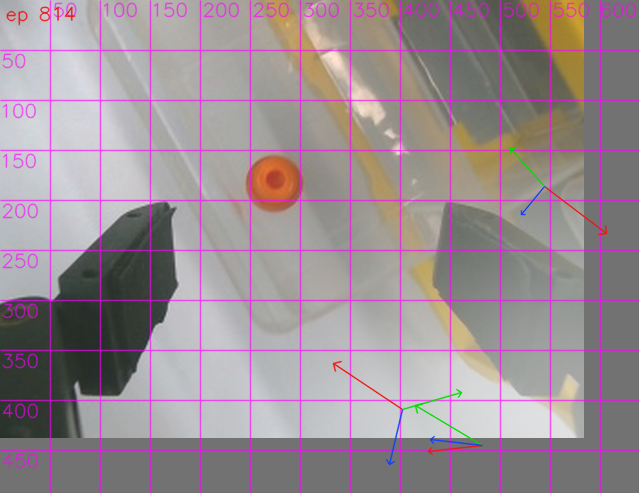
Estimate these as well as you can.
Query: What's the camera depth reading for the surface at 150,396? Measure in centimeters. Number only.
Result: 29.8
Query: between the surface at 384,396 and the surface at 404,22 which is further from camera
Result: surface at 384,396
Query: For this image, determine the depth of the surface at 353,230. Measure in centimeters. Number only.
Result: 31.6
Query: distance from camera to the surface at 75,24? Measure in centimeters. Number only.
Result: 29.9
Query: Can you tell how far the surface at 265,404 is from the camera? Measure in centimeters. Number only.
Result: 30.5
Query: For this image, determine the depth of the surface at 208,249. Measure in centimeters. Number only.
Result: 30.5
